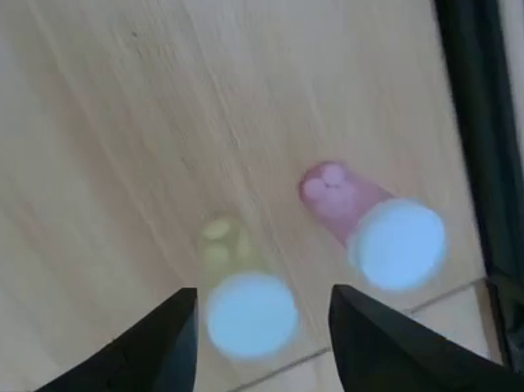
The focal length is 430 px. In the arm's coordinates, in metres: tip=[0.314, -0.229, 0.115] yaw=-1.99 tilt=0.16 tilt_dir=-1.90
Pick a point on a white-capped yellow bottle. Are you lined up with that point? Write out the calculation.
White-capped yellow bottle: at (249, 313)
Spot straight below the gripper: (252, 283)
Error right in the picture ≈ 0.000 m
Error up in the picture ≈ -0.009 m
Picture right, in the arm's axes = (cos(yaw), sin(yaw)) = (cos(-1.99), sin(-1.99)) = (-0.407, -0.913)
Picture up, in the arm's axes = (-sin(yaw), cos(yaw)) = (0.913, -0.407)
Move = error right · picture right + error up · picture up = 0.000 · (-0.407, -0.913) + (-0.009) · (0.913, -0.407) = (-0.008, 0.004) m
Target = tip + move = (0.314, -0.229) + (-0.008, 0.004) = (0.306, -0.225) m
Length of the move = √((-0.008)² + 0.004²) = 0.009 m
Lined up (within 0.02 m)? 0.009 < 0.02, so yes
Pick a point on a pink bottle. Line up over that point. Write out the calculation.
Pink bottle: at (396, 242)
Spot straight below the gripper: (252, 283)
Error right in the picture ≈ 0.040 m
Error up in the picture ≈ 0.010 m
Picture right, in the arm's axes = (cos(yaw), sin(yaw)) = (cos(-1.99), sin(-1.99)) = (-0.407, -0.913)
Picture up, in the arm's axes = (-sin(yaw), cos(yaw)) = (0.913, -0.407)
Move = error right · picture right + error up · picture up = 0.040 · (-0.407, -0.913) + 0.010 · (0.913, -0.407) = (-0.007, -0.041) m
Target = tip + move = (0.314, -0.229) + (-0.007, -0.041) = (0.307, -0.270) m
Length of the move = √((-0.007)² + (-0.041)²) = 0.042 m
Lined up before moving (within 0.02 m)? 0.042 ≥ 0.02, so no
